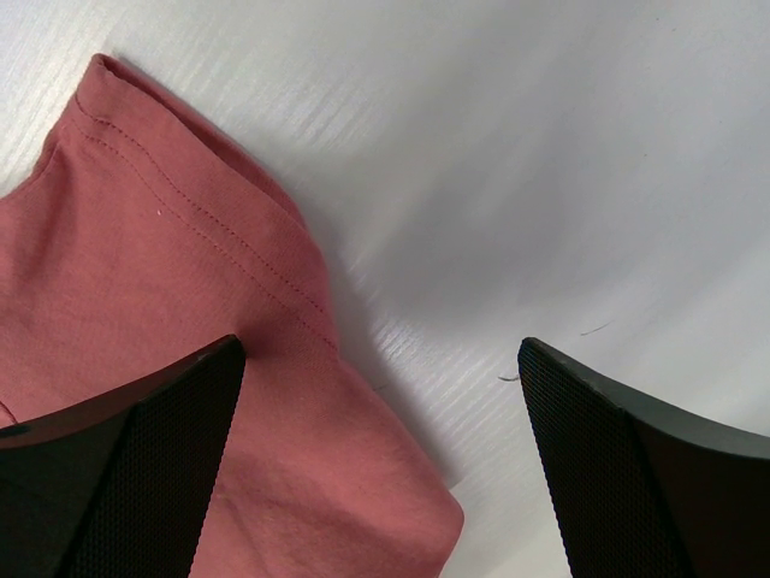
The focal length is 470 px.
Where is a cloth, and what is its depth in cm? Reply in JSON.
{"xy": [150, 243], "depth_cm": 14.8}
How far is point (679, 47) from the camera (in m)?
0.135
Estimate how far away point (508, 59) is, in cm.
13.6
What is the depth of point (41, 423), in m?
0.081
